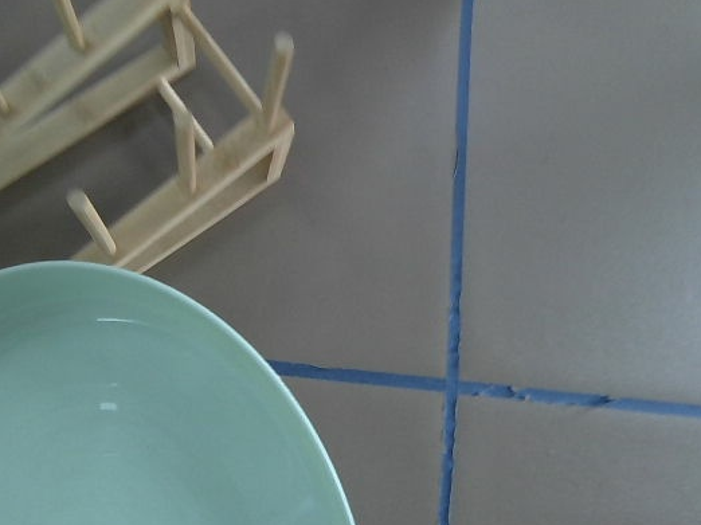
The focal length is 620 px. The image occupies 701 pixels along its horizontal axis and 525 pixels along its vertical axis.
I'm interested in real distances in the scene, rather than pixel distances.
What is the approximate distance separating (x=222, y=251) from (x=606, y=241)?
1.015 ft

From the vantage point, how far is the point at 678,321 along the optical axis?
0.517 meters

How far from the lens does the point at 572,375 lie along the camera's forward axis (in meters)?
0.485

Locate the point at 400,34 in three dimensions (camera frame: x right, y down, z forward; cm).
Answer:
(4.0, -18.4, 51.4)

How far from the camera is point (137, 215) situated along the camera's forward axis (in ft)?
1.191

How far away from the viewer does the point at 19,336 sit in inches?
7.54

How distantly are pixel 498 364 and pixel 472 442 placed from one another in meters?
0.062

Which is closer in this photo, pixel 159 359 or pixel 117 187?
pixel 159 359

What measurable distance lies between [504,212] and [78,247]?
0.320 metres

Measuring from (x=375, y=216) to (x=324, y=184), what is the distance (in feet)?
0.150

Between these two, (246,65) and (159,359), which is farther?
(246,65)

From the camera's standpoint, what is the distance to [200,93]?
1.522ft

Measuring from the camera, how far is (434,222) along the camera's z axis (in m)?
0.487

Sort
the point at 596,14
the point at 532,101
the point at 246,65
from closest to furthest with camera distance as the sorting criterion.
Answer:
the point at 246,65, the point at 532,101, the point at 596,14

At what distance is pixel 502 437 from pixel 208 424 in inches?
12.92

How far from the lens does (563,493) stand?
1.516 ft

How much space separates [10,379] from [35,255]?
9.81 inches

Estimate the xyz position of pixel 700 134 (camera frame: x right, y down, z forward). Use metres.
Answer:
(0.306, -0.111, 0.564)

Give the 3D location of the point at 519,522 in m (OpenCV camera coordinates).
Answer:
(0.122, 0.188, 0.449)

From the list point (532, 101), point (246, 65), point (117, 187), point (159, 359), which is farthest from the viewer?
point (532, 101)

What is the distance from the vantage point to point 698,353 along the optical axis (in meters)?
0.515

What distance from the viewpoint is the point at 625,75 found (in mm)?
559

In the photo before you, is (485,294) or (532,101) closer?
(485,294)
